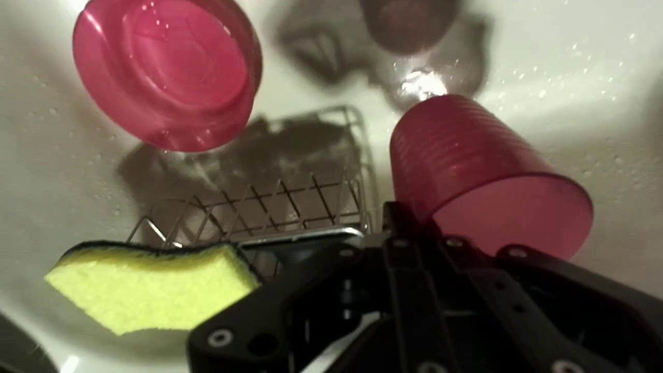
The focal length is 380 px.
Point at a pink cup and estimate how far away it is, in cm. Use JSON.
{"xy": [169, 58], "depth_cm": 29.4}
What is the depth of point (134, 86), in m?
0.300
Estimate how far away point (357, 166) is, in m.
0.343
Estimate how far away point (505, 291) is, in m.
0.095
